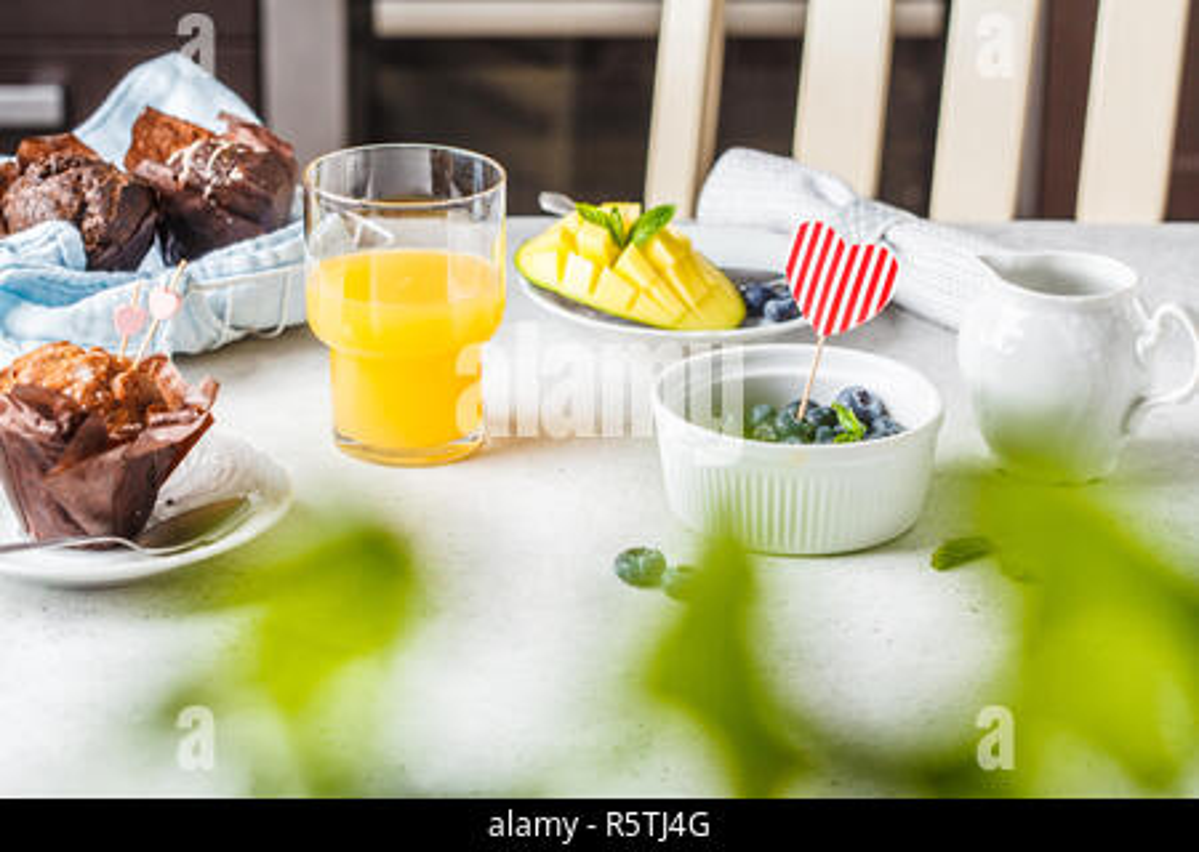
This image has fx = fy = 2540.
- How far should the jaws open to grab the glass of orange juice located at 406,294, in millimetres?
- 69 mm
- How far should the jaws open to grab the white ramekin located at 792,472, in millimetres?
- 89 mm
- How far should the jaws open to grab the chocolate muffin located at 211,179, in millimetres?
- 67 mm
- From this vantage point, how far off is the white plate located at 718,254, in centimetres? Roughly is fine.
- 105 cm
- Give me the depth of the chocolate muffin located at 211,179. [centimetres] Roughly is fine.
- 98 cm
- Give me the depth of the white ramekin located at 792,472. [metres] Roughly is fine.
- 0.82 m
